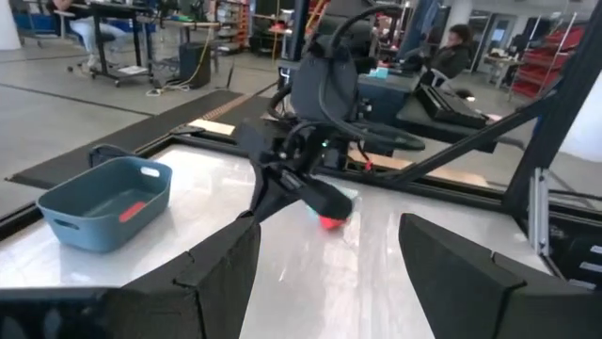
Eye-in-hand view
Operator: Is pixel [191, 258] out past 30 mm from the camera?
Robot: yep
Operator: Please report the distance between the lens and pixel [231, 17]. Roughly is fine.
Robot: about 4713 mm
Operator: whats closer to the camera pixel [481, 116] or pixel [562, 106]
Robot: pixel [562, 106]
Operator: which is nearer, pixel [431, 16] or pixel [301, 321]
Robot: pixel [301, 321]
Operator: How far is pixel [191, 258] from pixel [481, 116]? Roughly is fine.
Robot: about 994 mm
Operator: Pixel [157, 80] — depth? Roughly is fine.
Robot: about 4129 mm
